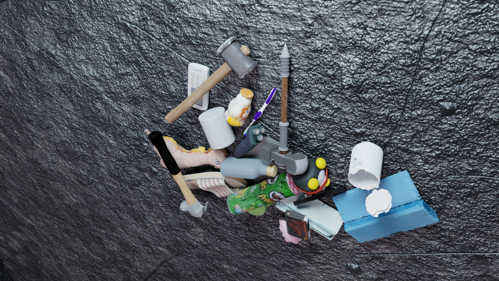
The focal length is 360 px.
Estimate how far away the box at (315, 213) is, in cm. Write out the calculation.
Opposite edges: (281, 199), (337, 233)
Real size ≈ 19.6 cm
Apparent size = √((337 - 281)² + (233 - 199)²) = 66 px
Depth = focal length · real size / apparent size = 360 · 19.6 / 66 = 106.9 cm
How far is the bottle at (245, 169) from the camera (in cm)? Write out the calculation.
Opposite edges: (220, 166), (277, 171)
Real size ≈ 16.6 cm
Apparent size = √((277 - 220)² + (171 - 166)²) = 57 px
Depth = focal length · real size / apparent size = 360 · 16.6 / 57 = 104.8 cm
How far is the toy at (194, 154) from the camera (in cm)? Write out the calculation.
Opposite edges: (162, 139), (226, 153)
Real size ≈ 20.8 cm
Apparent size = √((226 - 162)² + (153 - 139)²) = 66 px
Depth = focal length · real size / apparent size = 360 · 20.8 / 66 = 113.5 cm
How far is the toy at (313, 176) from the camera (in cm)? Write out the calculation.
Opposite edges: (291, 176), (328, 176)
Real size ≈ 10.1 cm
Apparent size = 328 - 291 = 37 px
Depth = focal length · real size / apparent size = 360 · 10.1 / 37 = 98.3 cm
